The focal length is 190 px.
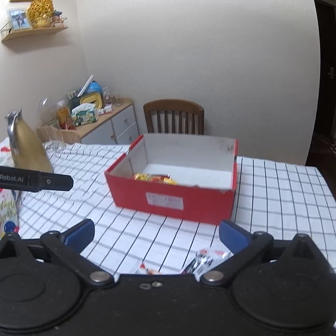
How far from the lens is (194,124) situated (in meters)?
1.199

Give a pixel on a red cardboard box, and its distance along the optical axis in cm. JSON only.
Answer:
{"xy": [173, 199], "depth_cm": 37.9}

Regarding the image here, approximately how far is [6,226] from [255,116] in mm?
1343

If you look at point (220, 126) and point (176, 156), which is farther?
point (220, 126)

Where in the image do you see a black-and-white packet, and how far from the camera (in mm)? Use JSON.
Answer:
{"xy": [204, 261], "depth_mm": 283}

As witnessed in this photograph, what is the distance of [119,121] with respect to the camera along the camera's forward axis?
117.4 cm

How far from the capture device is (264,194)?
45.0 cm

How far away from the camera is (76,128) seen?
974 mm

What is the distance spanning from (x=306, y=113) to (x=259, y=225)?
1041 mm

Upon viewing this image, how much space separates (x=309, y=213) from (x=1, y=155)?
1.044 meters

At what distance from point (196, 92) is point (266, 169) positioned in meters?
0.792

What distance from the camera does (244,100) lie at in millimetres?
1088

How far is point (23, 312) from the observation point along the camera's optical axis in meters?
0.029

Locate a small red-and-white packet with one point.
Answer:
(148, 270)

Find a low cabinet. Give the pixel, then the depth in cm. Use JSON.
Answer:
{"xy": [110, 124], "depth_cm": 108.1}

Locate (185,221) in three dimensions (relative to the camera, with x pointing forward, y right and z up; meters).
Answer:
(0.411, 0.039, -0.117)

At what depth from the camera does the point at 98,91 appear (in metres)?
1.136

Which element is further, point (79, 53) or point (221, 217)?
point (79, 53)

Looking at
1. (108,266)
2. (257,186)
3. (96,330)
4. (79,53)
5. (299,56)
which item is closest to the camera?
(96,330)

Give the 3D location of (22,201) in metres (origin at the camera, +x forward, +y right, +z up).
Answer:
(0.512, -0.494, -0.111)

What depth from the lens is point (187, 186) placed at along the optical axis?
0.345 m

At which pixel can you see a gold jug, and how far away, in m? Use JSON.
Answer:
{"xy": [28, 150], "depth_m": 0.534}
